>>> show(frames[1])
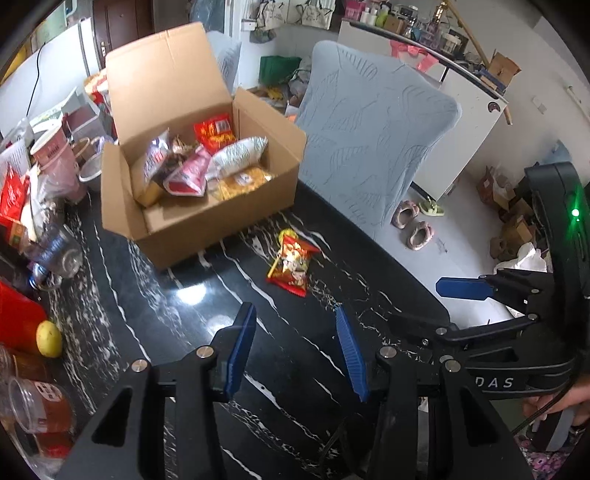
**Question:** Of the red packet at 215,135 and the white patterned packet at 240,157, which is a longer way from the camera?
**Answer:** The red packet.

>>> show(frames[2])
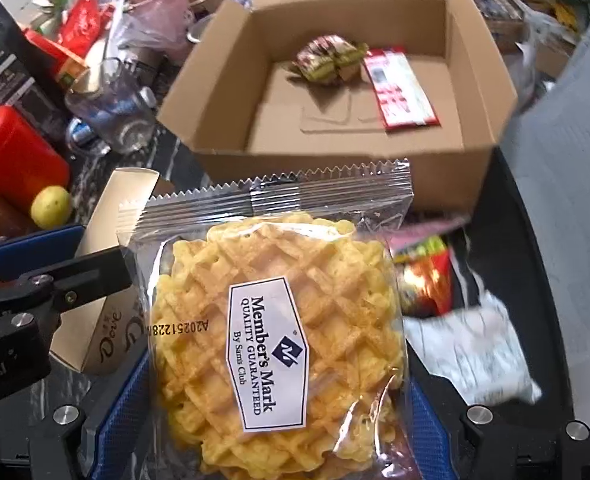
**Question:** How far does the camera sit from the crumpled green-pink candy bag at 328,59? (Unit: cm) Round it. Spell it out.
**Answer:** Thirty-six centimetres.

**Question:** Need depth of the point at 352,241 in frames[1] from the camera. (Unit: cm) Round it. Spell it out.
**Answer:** Thirty-four centimetres.

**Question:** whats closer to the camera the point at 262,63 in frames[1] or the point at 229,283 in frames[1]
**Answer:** The point at 229,283 in frames[1].

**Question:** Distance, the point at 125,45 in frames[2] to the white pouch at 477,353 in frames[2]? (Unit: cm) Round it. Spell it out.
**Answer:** Fifty-two centimetres.

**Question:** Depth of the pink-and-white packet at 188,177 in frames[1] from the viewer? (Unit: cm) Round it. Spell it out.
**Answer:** Thirty-three centimetres.

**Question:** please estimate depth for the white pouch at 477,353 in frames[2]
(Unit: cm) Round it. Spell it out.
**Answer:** Twenty centimetres.

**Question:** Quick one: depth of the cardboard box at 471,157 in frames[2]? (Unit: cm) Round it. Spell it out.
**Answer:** Twenty-three centimetres.

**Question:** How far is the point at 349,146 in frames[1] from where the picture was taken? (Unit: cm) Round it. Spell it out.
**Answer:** Fifty-seven centimetres.

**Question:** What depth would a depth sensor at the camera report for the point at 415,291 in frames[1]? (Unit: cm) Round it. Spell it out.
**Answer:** Thirty-one centimetres.

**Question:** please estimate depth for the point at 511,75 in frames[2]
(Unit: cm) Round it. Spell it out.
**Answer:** One hundred twenty-six centimetres.

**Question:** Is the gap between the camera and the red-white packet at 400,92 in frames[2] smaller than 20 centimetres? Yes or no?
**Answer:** No.

